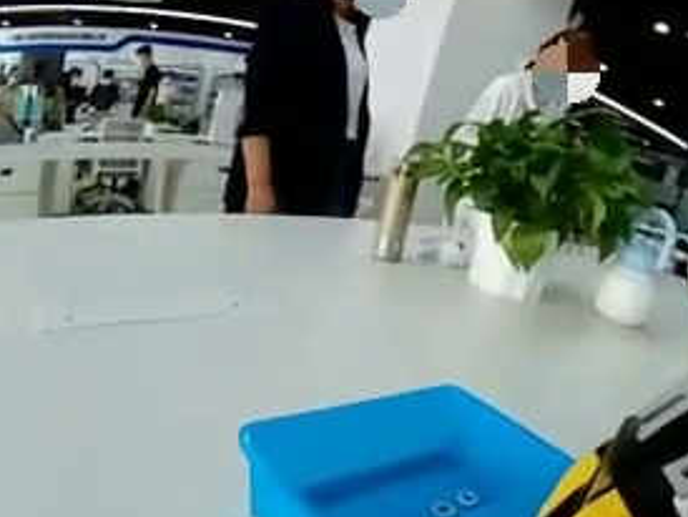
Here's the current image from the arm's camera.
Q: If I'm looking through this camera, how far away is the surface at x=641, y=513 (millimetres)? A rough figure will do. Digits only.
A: 177
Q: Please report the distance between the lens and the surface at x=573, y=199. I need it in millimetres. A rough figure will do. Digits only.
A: 732
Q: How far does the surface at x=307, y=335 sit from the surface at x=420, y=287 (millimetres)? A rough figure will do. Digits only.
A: 296
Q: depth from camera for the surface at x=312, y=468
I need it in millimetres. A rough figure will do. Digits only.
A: 301
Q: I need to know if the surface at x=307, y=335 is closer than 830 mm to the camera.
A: Yep.
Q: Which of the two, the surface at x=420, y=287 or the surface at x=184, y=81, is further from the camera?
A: surface at x=184, y=81
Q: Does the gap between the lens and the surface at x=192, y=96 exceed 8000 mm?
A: Nope.
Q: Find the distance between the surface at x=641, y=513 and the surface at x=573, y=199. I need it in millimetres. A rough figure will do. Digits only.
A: 627
